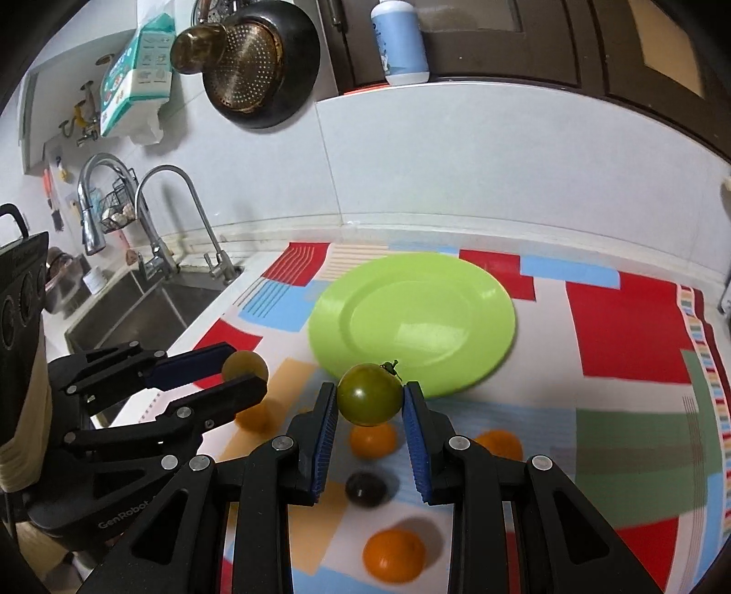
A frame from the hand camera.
What's the distance from my viewpoint to point (421, 88)? No need to be exact. Tell me briefly.
About 254 millimeters from the camera.

What's the distance from my viewpoint to point (478, 269)? No need to be exact. Tell me briefly.
About 322 millimeters from the camera.

What's the distance from my viewpoint to point (439, 140)? No need to be exact. Tell me briefly.
About 296 millimeters from the camera.

